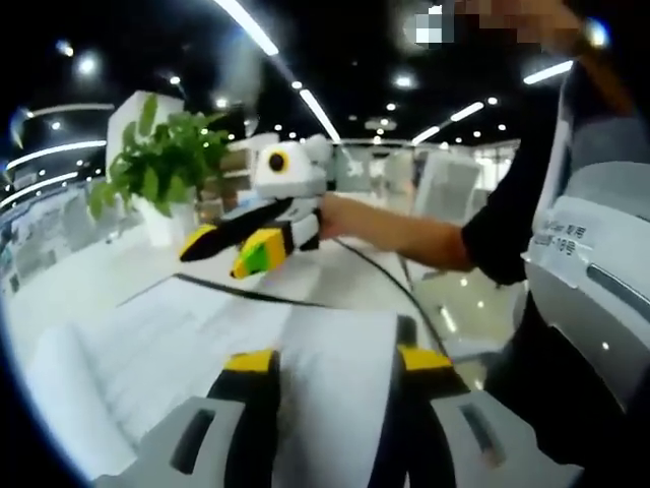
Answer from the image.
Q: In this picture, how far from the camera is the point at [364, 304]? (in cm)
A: 20.3 centimetres.
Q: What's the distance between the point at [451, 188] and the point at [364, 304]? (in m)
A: 0.711 metres.
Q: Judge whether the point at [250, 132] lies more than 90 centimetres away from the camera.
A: Yep.
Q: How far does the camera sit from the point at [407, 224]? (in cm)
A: 31.4 centimetres.
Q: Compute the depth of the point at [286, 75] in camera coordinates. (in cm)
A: 237.1 centimetres.
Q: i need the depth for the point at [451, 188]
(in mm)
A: 704 millimetres.
